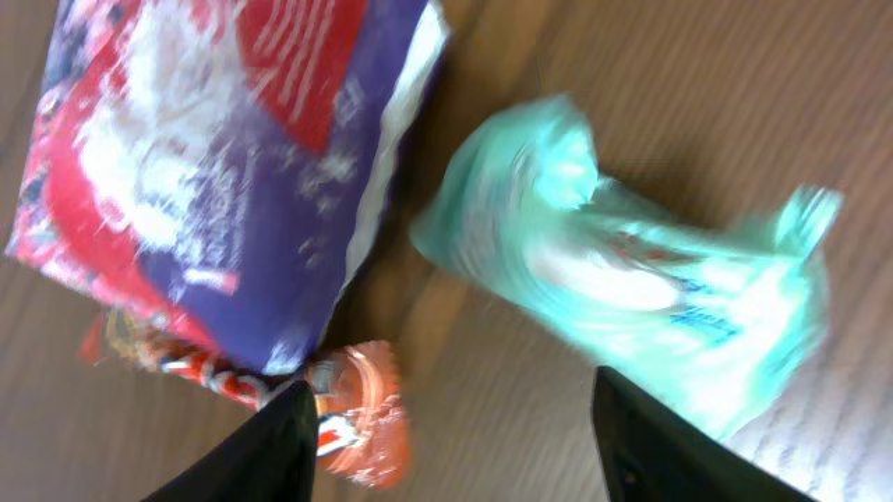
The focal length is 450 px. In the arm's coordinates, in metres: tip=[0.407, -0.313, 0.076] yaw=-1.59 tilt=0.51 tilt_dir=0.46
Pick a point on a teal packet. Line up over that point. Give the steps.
Teal packet: pixel (687, 304)
Spot straight below the gripper: (496, 342)
Offset right in the picture ~ 0.060 m
Offset up in the picture ~ 0.019 m
Picture right, in the arm's axes = (cos(yaw), sin(yaw)) = (cos(-1.59), sin(-1.59)) = (-0.019, -1.000)
Picture up, in the arm's axes = (-sin(yaw), cos(yaw)) = (1.000, -0.019)
Move = offset right * picture right + offset up * picture up = 0.060 * (-0.019, -1.000) + 0.019 * (1.000, -0.019) = (0.018, -0.060) m
Target = tip + move = (0.407, -0.313) + (0.018, -0.060) = (0.425, -0.373) m
Length of the move = sqrt(0.018**2 + (-0.060)**2) = 0.063 m
Lined up to begin with (within 0.02 m)? 0.063 >= 0.02, so no
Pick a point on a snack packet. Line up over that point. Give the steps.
Snack packet: pixel (228, 110)
Spot straight below the gripper: (496, 342)
Offset right in the picture ~ -0.068 m
Offset up in the picture ~ 0.076 m
Picture right, in the arm's axes = (cos(yaw), sin(yaw)) = (cos(-1.59), sin(-1.59)) = (-0.019, -1.000)
Picture up, in the arm's axes = (-sin(yaw), cos(yaw)) = (1.000, -0.019)
Move = offset right * picture right + offset up * picture up = -0.068 * (-0.019, -1.000) + 0.076 * (1.000, -0.019) = (0.077, 0.067) m
Target = tip + move = (0.407, -0.313) + (0.077, 0.067) = (0.484, -0.246) m
Length of the move = sqrt(0.077**2 + 0.067**2) = 0.102 m
Lined up to begin with (within 0.02 m)? 0.102 >= 0.02, so no
